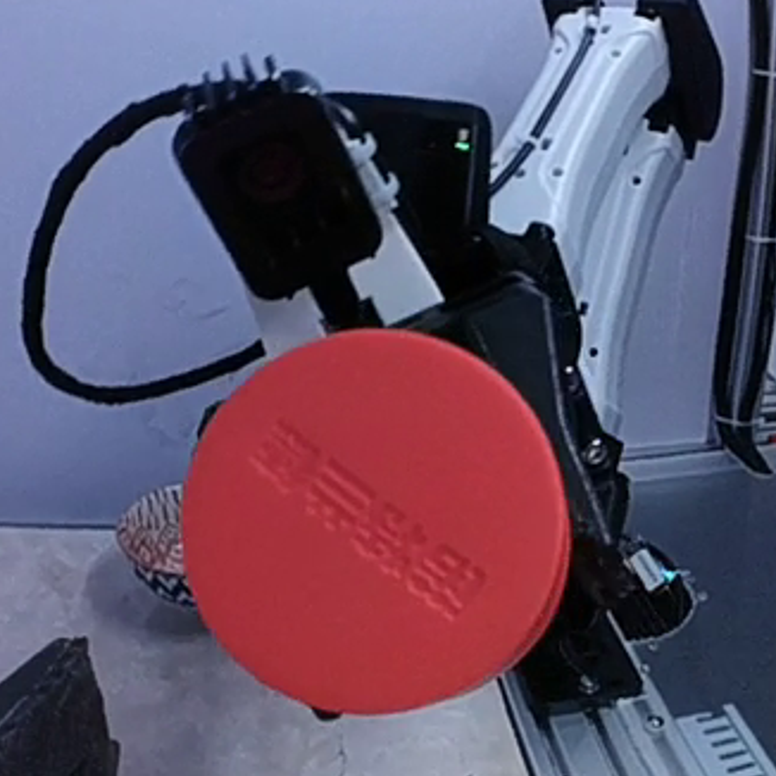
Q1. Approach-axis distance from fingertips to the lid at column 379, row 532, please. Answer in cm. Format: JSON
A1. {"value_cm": 1.3}

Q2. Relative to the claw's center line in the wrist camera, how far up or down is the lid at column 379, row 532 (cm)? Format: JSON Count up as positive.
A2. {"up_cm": 1.5}

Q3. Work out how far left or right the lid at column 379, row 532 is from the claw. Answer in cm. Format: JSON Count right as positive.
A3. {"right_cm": -1.0}

